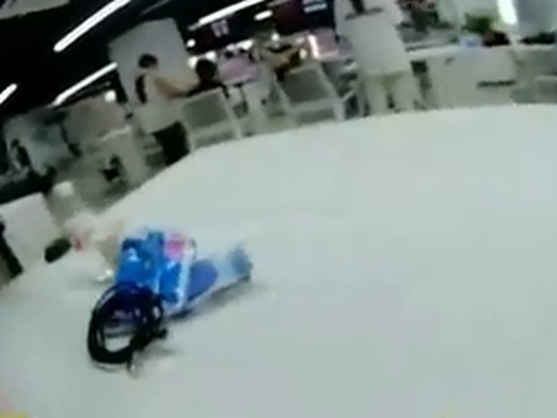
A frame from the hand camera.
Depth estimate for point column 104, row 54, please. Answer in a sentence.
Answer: Its depth is about 4.80m.
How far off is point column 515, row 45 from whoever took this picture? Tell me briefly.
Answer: Looks like 2.55m.
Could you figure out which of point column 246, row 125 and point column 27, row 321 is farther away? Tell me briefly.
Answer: Point column 246, row 125.
